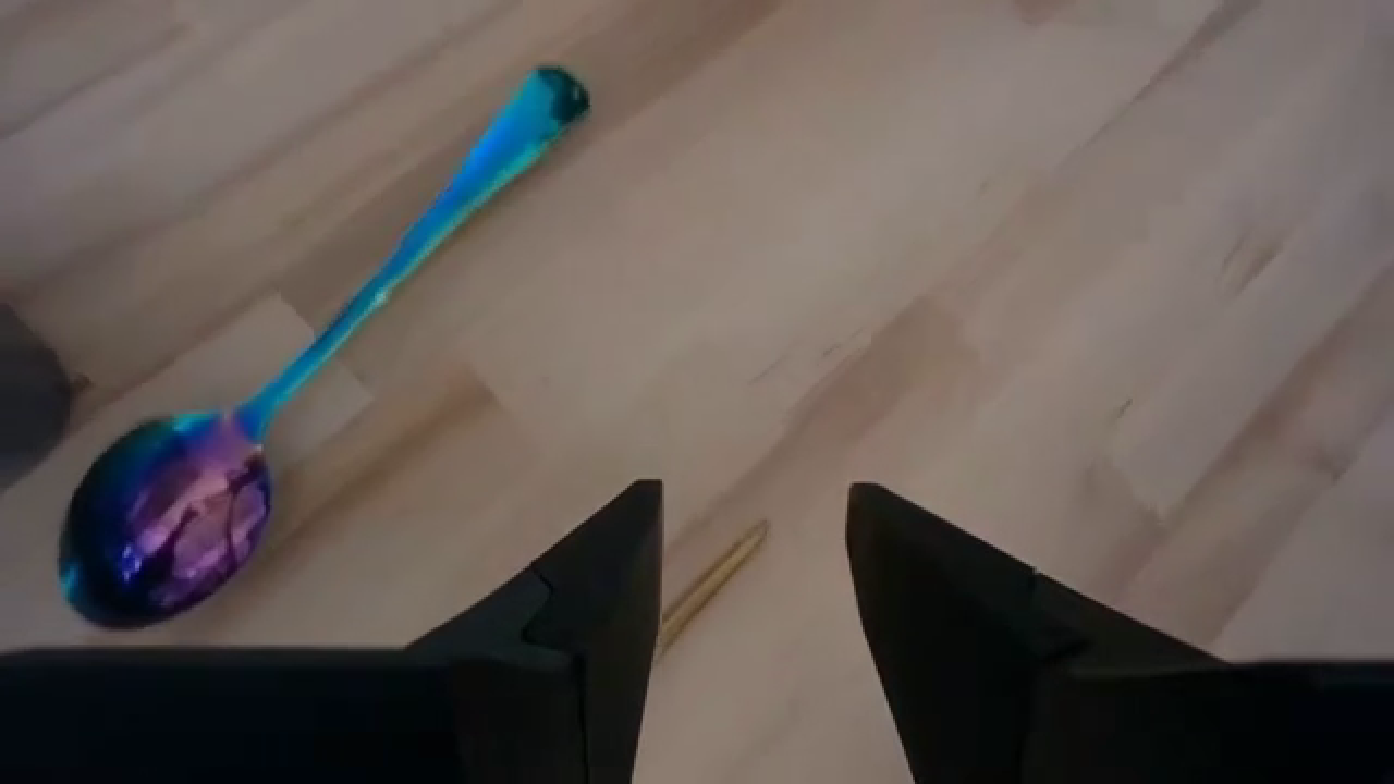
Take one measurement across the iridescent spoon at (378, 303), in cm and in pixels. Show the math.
True size ≈ 19.6 cm
Edge pixels: (75, 607), (587, 95)
Size in the image = √((587 - 75)² + (607 - 95)²) = 724 px
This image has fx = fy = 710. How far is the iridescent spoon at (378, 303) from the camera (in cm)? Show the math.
Distance = focal length × true size / size in the image = 710 × 19.6 / 724 = 19.2 cm
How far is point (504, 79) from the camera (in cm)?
21.7
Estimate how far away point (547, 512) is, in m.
0.217
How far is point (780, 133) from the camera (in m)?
0.241
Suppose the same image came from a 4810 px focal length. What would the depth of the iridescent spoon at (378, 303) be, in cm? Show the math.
Distance = focal length × true size / size in the image = 4810 × 19.6 / 724 = 130.2 cm
